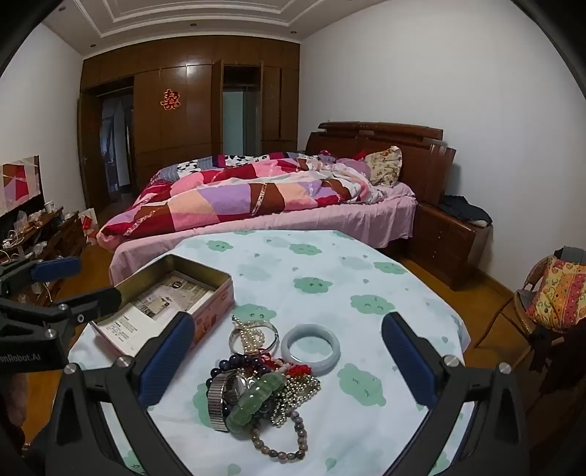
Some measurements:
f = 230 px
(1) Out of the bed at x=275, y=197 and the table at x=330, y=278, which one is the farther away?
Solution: The more distant is the bed.
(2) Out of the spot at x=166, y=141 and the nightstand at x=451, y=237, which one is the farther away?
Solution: The more distant is the spot at x=166, y=141.
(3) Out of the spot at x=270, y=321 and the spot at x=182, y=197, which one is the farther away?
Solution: The more distant is the spot at x=182, y=197.
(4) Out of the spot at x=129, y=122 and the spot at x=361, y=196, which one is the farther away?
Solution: The more distant is the spot at x=129, y=122.
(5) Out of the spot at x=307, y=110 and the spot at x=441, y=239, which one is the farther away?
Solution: The more distant is the spot at x=307, y=110.
